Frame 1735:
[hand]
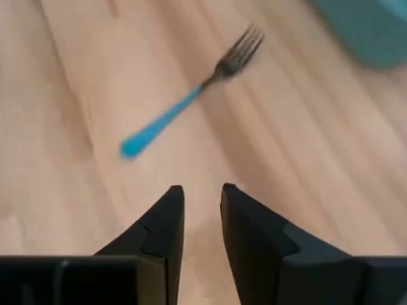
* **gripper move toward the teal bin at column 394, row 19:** Right: 6in, up: 3in and forward: 5in.
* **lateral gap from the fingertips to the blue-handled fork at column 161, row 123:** Left: 1in.
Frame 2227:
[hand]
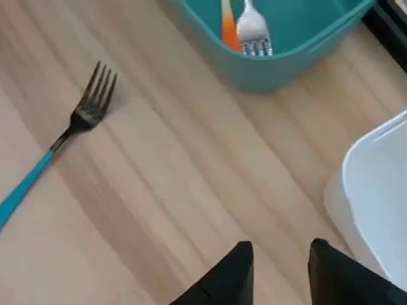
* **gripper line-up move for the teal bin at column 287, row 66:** Right: 0in and up: 2in.
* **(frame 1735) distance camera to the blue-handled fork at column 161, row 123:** 11in.
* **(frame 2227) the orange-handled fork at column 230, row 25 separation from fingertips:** 9in.
